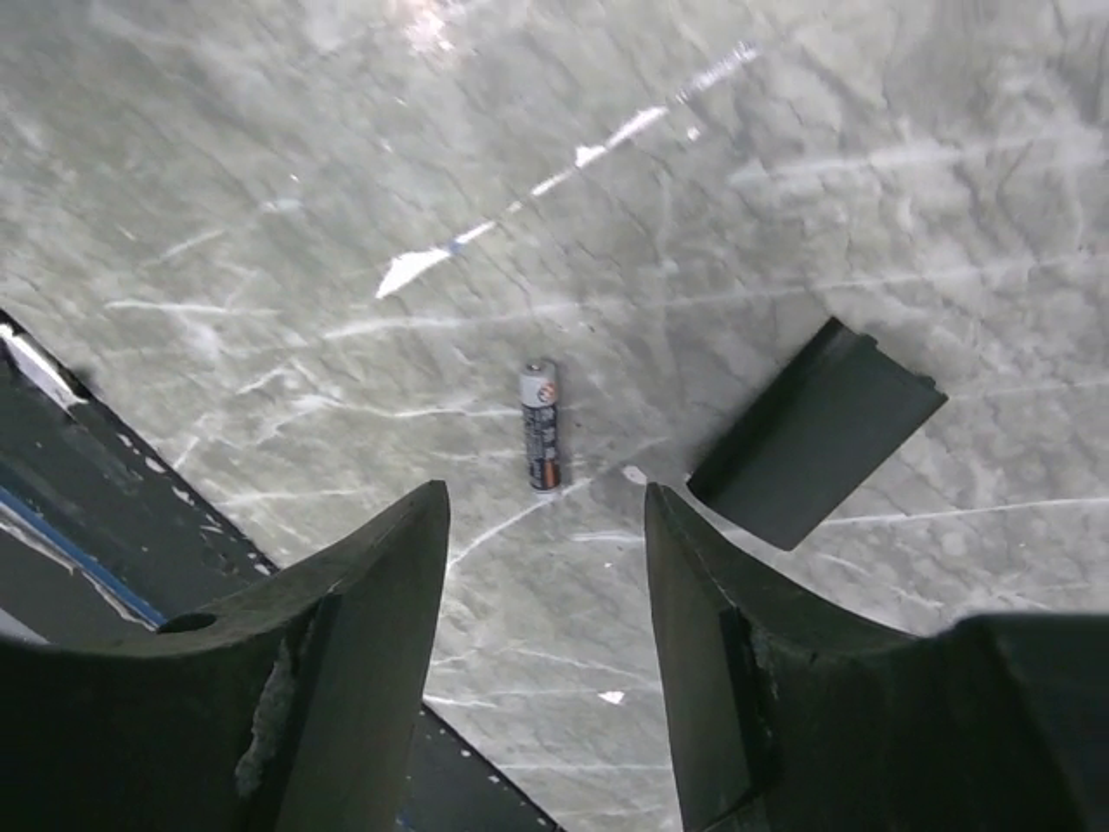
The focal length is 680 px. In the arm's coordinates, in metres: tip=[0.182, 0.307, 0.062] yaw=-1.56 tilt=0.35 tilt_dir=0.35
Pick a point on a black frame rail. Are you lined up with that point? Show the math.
Black frame rail: at (70, 503)
Spot straight below the gripper: (571, 387)
Error right in the image ~ -0.179 m
Error up in the image ~ -0.056 m
Image right, in the arm's axes = (cos(yaw), sin(yaw)) = (cos(-1.56), sin(-1.56)) = (0.011, -1.000)
Image up, in the arm's axes = (-sin(yaw), cos(yaw)) = (1.000, 0.011)
Move = error right * image right + error up * image up = -0.179 * (0.011, -1.000) + (-0.056) * (1.000, 0.011) = (-0.058, 0.178) m
Target = tip + move = (0.182, 0.307) + (-0.058, 0.178) = (0.124, 0.485) m
Distance to move = sqrt((-0.058)**2 + 0.178**2) = 0.187 m
Lined up (within 0.02 m)? 0.187 >= 0.02, so no
